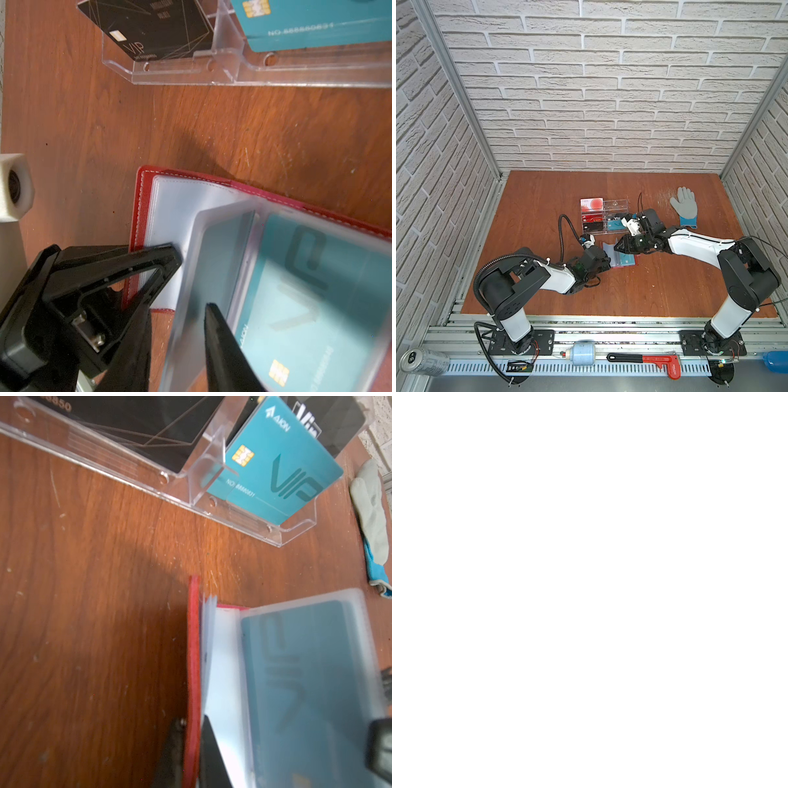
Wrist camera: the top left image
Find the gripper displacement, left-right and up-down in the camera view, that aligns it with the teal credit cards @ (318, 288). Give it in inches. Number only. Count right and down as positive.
2.7, -0.1

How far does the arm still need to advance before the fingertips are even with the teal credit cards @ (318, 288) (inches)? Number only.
0.4

